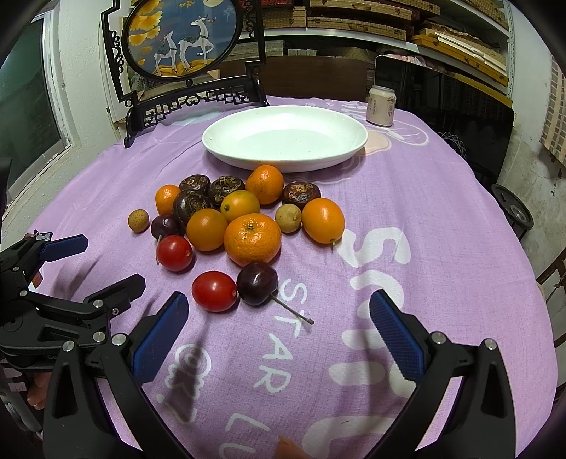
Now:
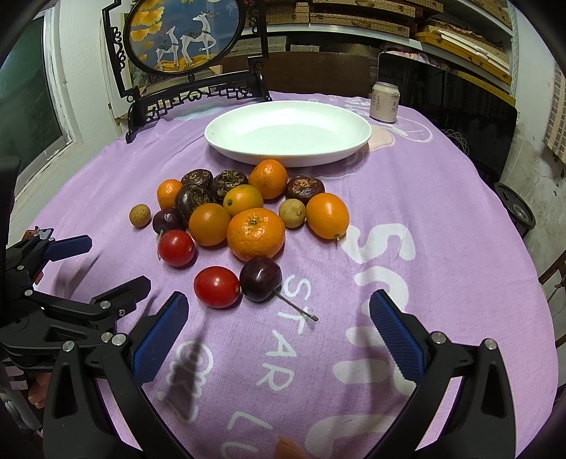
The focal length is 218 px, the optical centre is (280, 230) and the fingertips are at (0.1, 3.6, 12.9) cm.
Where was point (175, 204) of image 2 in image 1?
[173, 209]
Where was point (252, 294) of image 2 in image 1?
[249, 299]
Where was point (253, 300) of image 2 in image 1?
[250, 304]
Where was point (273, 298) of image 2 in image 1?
[269, 302]
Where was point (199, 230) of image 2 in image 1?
[197, 235]
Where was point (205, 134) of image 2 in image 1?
[203, 140]
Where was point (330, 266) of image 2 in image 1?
[325, 270]
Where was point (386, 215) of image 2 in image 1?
[381, 218]
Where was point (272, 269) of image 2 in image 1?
[268, 274]
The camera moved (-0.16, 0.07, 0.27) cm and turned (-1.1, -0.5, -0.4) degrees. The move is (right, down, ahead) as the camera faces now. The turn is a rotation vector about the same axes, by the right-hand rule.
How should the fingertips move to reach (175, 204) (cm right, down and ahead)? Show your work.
In image 1: (173, 209)
Lens distortion: small
With the camera's turn undone = (173, 209) rotated by (1.1, 0.5, 0.4) degrees = (175, 204)
Parallax in x = 175 − 175 = 0 px, too small to triangulate
Depth ≈ 18.9 cm
Right of the camera ≈ -10.0 cm
Down from the camera ≈ -2.5 cm
Offset = (right, down, depth) − fingertips = (-10.0, -2.5, 18.9) − (0.1, 3.6, 12.9) = (-10.1, -6.1, 6.0) cm
Between the fingers? no
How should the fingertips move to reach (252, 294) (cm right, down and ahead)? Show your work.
In image 1: (249, 299)
Lens distortion: small
With the camera's turn undone = (249, 299) rotated by (1.1, 0.5, 0.4) degrees = (251, 294)
Parallax in x = 251 − 252 = -1 px, too small to triangulate
Depth ≈ 13.8 cm
Right of the camera ≈ -1.8 cm
Down from the camera ≈ 4.2 cm
Offset = (right, down, depth) − fingertips = (-1.8, 4.2, 13.8) − (0.1, 3.6, 12.9) = (-1.9, 0.6, 0.9) cm
Between the fingers? maybe
